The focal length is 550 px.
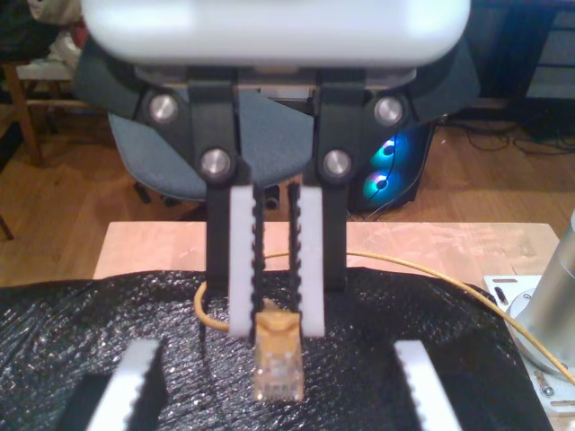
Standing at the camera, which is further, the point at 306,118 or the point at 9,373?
the point at 306,118

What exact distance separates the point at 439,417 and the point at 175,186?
117.9 centimetres

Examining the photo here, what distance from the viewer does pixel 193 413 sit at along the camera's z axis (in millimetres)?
436

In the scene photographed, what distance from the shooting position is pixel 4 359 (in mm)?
462

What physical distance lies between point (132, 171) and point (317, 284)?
3.990ft

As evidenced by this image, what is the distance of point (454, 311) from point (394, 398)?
43.3 centimetres

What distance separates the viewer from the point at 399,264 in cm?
67.8

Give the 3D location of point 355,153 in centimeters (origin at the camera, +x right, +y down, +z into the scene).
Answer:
(1.6, -1.6, 13.3)

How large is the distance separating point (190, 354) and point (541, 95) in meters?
2.514

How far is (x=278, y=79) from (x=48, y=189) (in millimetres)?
2123

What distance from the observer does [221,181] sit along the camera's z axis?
0.434ft

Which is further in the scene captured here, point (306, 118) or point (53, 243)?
point (53, 243)

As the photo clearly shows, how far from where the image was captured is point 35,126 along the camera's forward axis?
2362mm

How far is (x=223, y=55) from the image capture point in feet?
0.376

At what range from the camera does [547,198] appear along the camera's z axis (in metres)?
2.207

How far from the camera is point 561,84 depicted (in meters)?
2.502

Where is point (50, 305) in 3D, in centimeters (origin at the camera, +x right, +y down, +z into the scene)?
(-21.7, 7.9, 50.4)

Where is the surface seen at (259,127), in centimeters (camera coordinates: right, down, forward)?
(-7.6, -23.8, 142.3)

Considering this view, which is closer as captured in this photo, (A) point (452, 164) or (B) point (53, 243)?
(B) point (53, 243)

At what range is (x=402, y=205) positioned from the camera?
6.742 ft

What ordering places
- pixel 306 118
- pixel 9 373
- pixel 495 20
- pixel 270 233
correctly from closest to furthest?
1. pixel 9 373
2. pixel 270 233
3. pixel 306 118
4. pixel 495 20

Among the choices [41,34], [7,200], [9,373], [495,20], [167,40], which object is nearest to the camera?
[167,40]

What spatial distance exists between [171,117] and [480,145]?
2.521m
